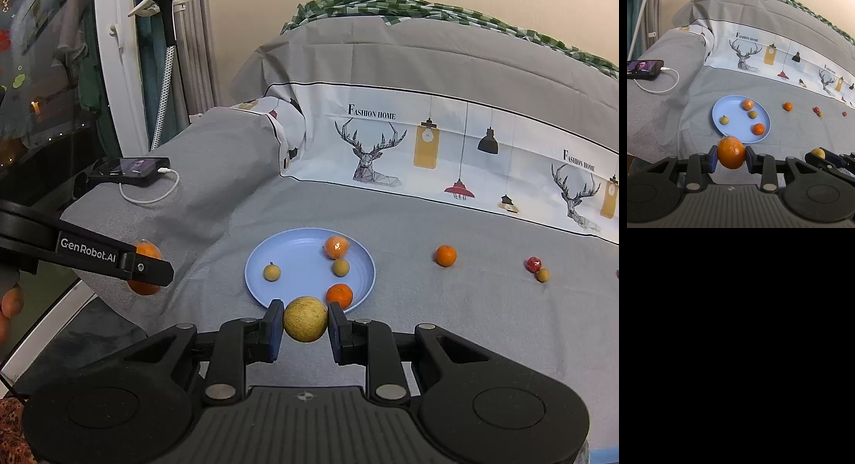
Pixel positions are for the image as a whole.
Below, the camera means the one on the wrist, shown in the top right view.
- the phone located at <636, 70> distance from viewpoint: 22.8 cm
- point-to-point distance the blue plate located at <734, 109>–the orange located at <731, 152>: 33.8 cm
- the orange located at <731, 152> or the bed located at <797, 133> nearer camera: The orange
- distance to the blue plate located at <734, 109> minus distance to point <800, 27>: -13.0 cm
